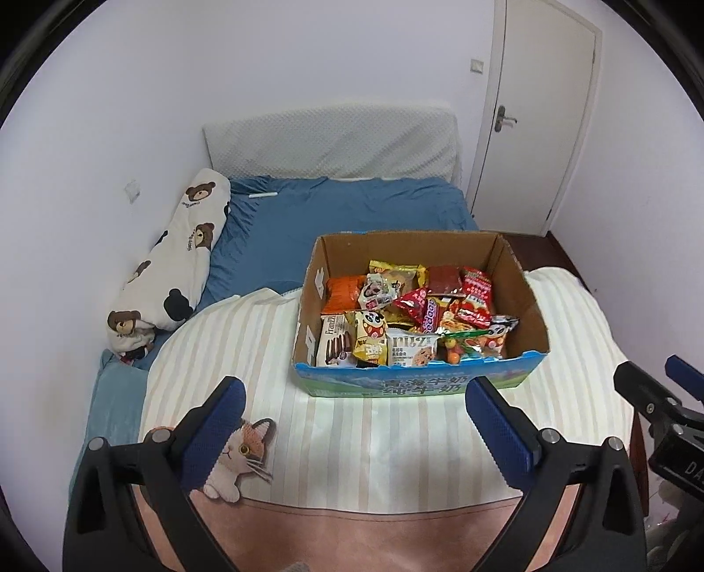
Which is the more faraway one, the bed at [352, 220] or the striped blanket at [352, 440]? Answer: the bed
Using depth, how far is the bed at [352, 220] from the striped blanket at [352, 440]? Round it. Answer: ~1.1m
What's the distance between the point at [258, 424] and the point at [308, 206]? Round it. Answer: ~1.2m
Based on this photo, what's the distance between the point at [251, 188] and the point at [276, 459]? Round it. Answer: ~1.5m
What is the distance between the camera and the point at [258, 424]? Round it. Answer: ~0.3m
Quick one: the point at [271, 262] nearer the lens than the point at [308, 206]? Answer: yes
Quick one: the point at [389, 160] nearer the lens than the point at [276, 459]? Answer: no
